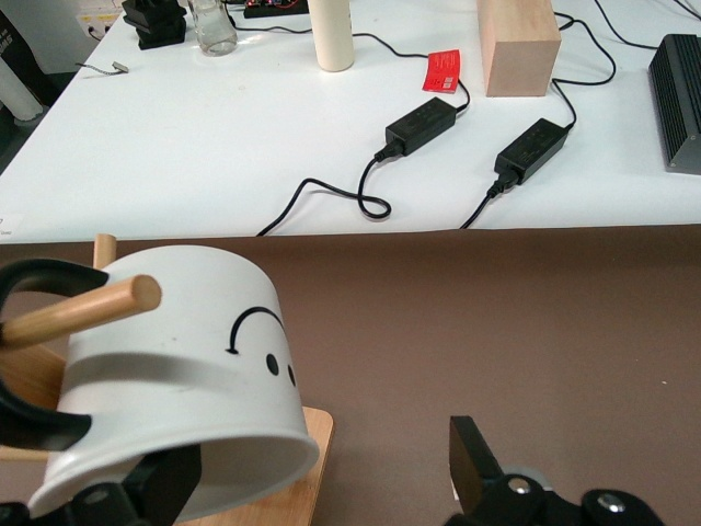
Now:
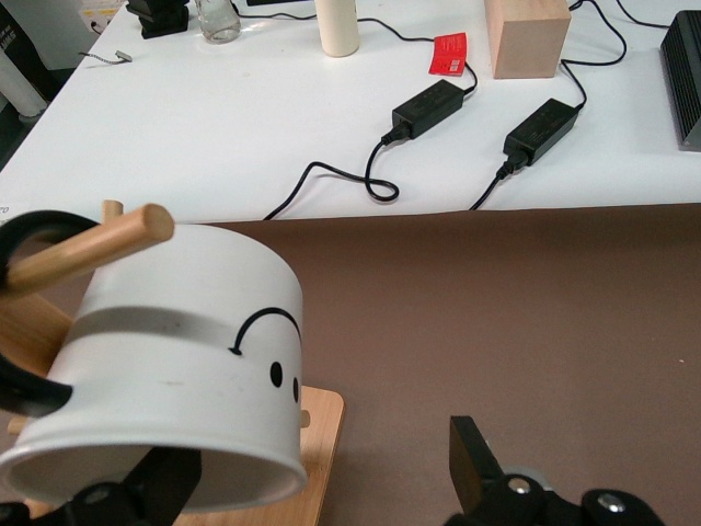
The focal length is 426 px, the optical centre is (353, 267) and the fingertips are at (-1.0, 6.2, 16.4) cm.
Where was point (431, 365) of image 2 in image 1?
[419, 384]
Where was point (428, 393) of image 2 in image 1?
[417, 412]
